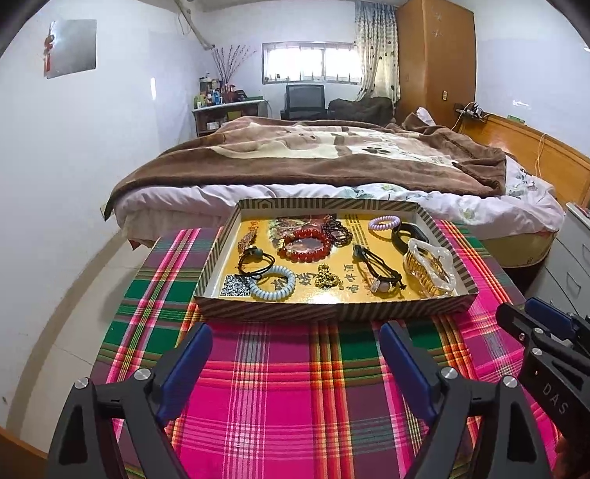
> the depth at the surface at (152, 293)? Give it in cm. No need to be exact.
28
> is the camera less than 43 cm away from the surface at (393, 196)
No.
> Depth estimate for the surface at (363, 305), please. Give it in cm. No need to be exact.
22
> Depth estimate for the surface at (446, 306), please. Give it in cm. No need to be exact.
23
> Q: distance between the surface at (355, 287) and the surface at (393, 196)? Give it in cm. No need to be exact.
43
